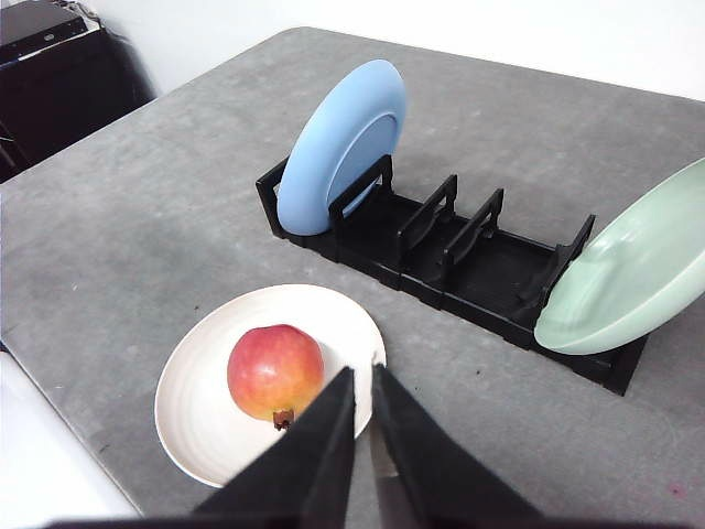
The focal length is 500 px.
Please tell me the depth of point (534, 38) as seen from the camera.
about 76.6 centimetres

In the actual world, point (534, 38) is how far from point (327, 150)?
about 50.4 centimetres

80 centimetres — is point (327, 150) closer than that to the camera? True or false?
true

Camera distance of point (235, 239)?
about 60.3 centimetres

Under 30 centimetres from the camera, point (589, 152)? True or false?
false

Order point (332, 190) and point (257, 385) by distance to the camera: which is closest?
point (257, 385)

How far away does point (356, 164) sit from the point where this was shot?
about 49.5 centimetres

